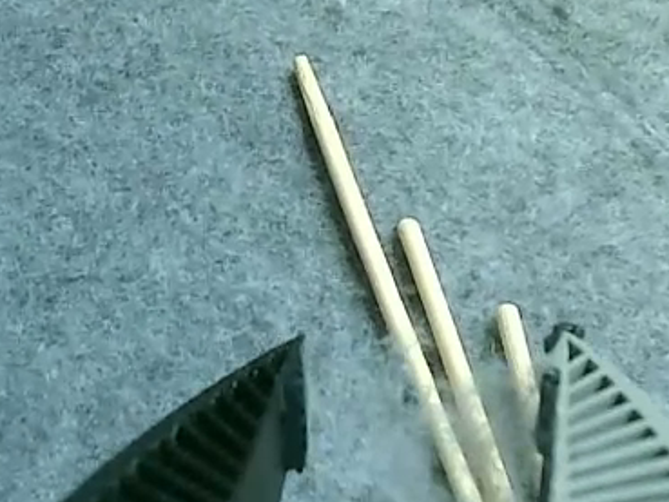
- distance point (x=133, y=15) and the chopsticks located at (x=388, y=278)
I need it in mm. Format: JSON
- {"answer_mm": 97}
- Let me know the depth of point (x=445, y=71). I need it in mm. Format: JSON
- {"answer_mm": 220}
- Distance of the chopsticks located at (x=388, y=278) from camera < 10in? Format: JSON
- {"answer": true}
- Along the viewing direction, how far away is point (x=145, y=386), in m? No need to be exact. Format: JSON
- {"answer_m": 0.19}
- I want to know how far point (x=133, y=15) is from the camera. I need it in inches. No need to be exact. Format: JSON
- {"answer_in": 9}
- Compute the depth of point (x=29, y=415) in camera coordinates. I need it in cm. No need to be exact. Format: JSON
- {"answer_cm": 19}
